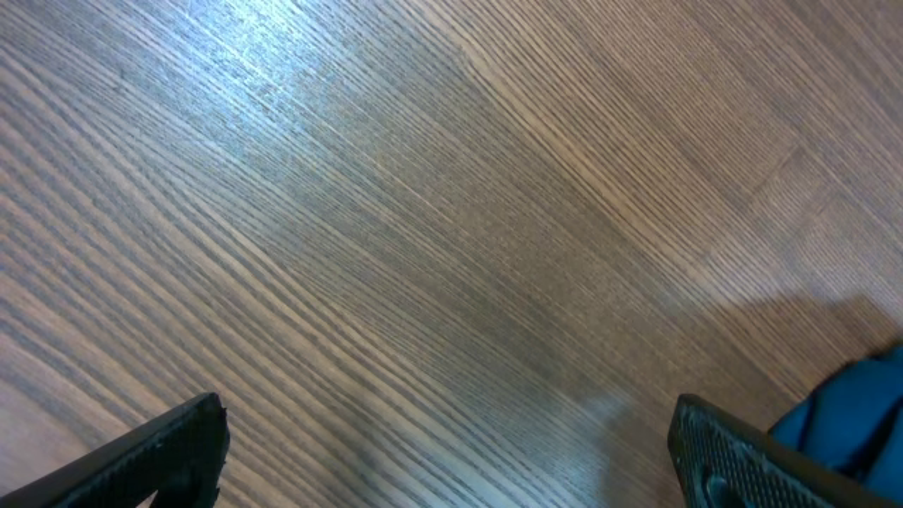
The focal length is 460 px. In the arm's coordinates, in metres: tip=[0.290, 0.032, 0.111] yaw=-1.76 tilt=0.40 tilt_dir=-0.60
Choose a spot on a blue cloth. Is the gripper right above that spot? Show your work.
Blue cloth: at (841, 428)
Spot straight below the gripper: (406, 301)
Error right in the picture ≈ 0.244 m
Error up in the picture ≈ -0.077 m
Picture right, in the arm's axes = (cos(yaw), sin(yaw)) = (cos(-1.76), sin(-1.76)) = (-0.188, -0.982)
Picture up, in the arm's axes = (-sin(yaw), cos(yaw)) = (0.982, -0.188)
Move = error right * picture right + error up * picture up = 0.244 * (-0.188, -0.982) + (-0.077) * (0.982, -0.188) = (-0.121, -0.225) m
Target = tip + move = (0.290, 0.032) + (-0.121, -0.225) = (0.169, -0.193) m
Length of the move = sqrt((-0.121)^2 + (-0.225)^2) = 0.255 m
Lined up (within 0.02 m)? 0.255 >= 0.02, so no
